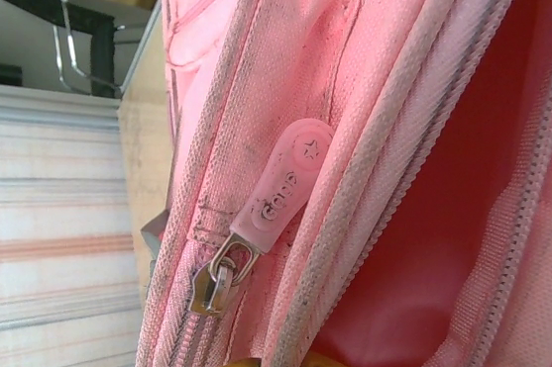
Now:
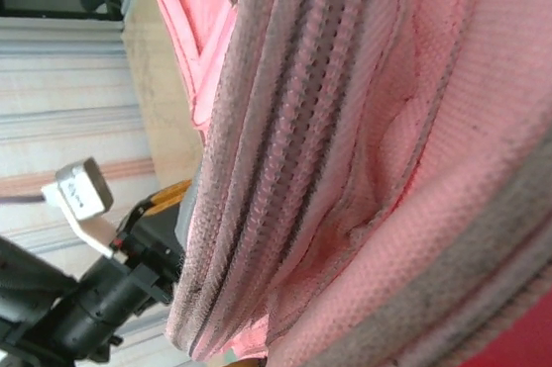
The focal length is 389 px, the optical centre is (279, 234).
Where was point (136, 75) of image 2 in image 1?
[126, 149]
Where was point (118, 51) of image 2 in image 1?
[112, 127]
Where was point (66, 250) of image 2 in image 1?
[17, 331]
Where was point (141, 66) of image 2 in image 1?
[132, 139]
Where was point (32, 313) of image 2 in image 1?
out of view
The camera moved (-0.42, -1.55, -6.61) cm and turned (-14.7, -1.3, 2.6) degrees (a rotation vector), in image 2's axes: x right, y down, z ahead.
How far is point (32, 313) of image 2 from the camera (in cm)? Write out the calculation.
Match in image 1: out of view, so can't triangulate
Estimated depth ~ 28.3 cm
